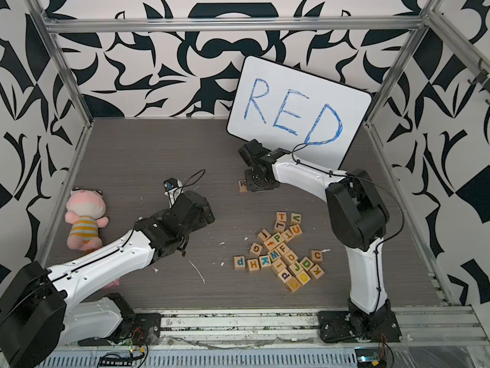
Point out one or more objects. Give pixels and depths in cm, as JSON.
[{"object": "wooden block letter D", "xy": [306, 263], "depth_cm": 83.6}, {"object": "wooden block letter J", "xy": [296, 267], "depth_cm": 83.1}, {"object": "wooden block letter G", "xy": [255, 249], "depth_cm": 85.9}, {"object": "pink plush toy", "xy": [86, 208], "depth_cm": 89.3}, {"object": "wooden block letter H", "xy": [253, 264], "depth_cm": 83.5}, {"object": "aluminium base rail", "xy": [180, 330], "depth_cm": 76.7}]
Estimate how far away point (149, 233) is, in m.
0.588
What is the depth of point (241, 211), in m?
0.968
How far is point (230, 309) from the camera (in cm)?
79.3
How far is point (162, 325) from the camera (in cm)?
76.9
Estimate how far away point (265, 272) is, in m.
0.842
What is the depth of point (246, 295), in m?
0.814
